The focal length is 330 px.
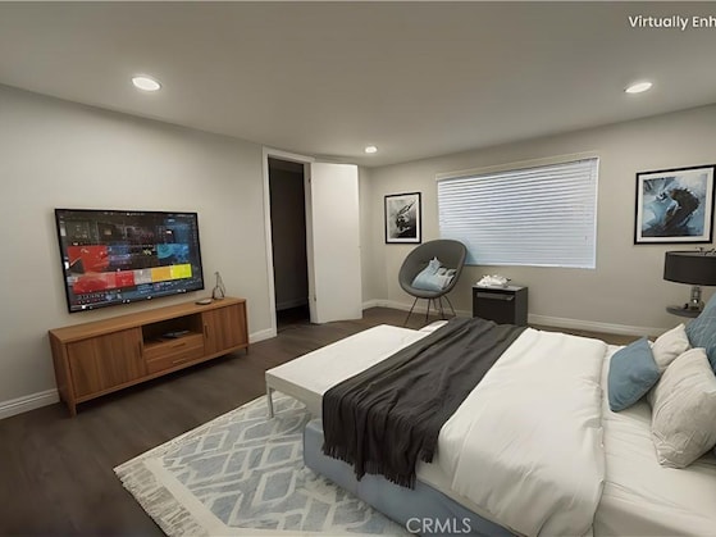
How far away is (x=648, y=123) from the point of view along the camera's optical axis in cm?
326

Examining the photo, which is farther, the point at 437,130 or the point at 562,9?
the point at 437,130

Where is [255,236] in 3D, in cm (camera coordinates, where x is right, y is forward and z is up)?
(-124, 403, 39)

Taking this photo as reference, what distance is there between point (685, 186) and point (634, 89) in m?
1.32

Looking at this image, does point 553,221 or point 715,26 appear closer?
point 715,26

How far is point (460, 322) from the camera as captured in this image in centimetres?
262

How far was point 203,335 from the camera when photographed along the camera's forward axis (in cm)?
318

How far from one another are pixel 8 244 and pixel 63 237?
11.9 inches

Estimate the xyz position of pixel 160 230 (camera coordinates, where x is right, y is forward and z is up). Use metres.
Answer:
(-1.86, 3.16, 0.36)

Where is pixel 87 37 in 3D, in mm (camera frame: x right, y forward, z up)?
(-1490, 1855, 1273)

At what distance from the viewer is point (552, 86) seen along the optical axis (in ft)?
8.31

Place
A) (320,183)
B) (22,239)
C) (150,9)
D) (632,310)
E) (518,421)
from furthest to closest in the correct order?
1. (320,183)
2. (632,310)
3. (22,239)
4. (150,9)
5. (518,421)

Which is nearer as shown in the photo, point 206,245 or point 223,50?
point 223,50

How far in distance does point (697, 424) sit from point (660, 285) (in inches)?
123

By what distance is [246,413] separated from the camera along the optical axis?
7.90 ft

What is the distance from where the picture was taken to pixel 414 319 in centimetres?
481

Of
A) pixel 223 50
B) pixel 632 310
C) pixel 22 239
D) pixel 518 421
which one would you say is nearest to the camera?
pixel 518 421

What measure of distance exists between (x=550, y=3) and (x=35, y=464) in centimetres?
378

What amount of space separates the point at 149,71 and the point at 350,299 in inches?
138

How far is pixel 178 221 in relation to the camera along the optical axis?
10.8ft

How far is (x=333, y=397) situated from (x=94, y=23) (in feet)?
7.47

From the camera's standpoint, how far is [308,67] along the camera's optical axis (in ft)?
7.25

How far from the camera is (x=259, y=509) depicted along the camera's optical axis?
1.58 m
